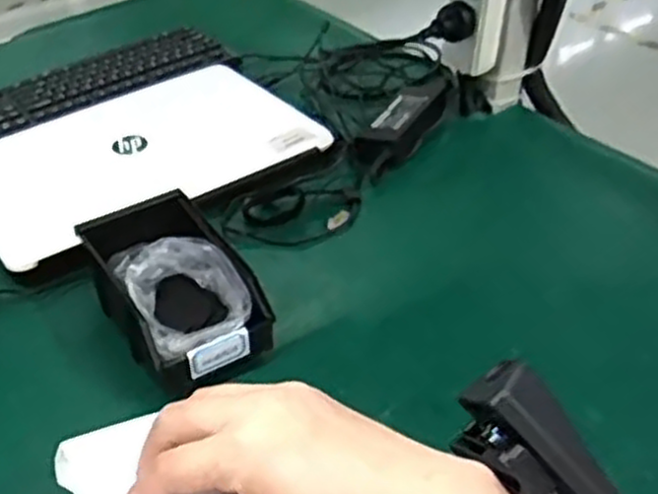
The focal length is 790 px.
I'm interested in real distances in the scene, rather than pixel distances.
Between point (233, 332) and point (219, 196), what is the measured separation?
24.3cm

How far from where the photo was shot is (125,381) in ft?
2.035

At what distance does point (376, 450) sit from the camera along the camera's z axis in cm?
32.0

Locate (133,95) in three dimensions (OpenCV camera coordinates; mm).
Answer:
(-238, -185, 944)

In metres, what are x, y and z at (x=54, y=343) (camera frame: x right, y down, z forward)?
(-0.239, 0.083, 0.658)

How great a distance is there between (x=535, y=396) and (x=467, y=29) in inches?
22.96

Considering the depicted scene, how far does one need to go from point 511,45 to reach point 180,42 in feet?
1.399

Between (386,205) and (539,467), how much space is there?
1.574 feet

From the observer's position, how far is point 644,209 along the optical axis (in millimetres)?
828

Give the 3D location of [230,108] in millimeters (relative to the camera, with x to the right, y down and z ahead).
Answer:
(-117, -159, 916)

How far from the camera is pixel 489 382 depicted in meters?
0.368

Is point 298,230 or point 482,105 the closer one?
point 298,230

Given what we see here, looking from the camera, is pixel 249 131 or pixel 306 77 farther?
pixel 306 77

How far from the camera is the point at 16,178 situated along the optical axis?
0.815 metres

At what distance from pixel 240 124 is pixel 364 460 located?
62.8 centimetres

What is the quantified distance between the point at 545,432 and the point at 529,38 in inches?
24.56

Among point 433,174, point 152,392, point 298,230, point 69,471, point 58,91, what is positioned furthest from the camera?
point 58,91

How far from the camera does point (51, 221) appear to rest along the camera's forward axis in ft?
2.490

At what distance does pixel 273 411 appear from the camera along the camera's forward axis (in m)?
0.314

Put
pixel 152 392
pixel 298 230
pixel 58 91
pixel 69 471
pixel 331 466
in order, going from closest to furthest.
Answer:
pixel 331 466 → pixel 69 471 → pixel 152 392 → pixel 298 230 → pixel 58 91

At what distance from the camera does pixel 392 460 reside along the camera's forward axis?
31.8 cm

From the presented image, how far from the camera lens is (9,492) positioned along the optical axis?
1.740ft

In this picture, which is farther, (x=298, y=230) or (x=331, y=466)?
(x=298, y=230)
